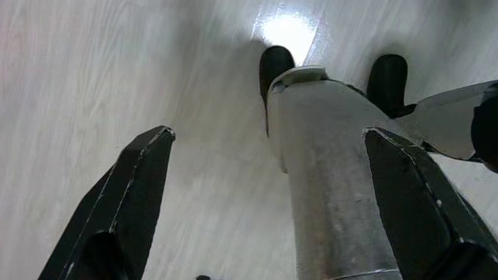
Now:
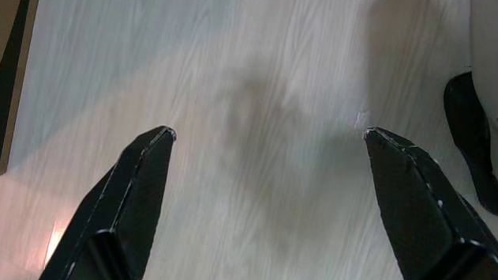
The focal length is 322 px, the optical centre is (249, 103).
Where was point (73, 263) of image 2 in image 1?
on the gripper
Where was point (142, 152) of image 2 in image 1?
on the gripper
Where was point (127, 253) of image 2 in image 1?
on the gripper
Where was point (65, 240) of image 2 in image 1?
on the gripper
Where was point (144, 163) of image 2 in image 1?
on the gripper
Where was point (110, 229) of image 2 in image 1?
on the gripper
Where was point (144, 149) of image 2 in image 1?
on the gripper
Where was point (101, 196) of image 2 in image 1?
on the gripper
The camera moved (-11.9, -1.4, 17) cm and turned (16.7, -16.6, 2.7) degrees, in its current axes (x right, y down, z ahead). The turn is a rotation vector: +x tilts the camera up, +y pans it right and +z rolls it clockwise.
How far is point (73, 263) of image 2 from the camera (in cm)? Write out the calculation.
In image 1: it moves with the camera, so can't triangulate
Estimated depth ≈ 6.0 cm
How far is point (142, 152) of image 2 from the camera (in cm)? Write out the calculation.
In image 1: it moves with the camera, so can't triangulate
Estimated depth ≈ 8.6 cm
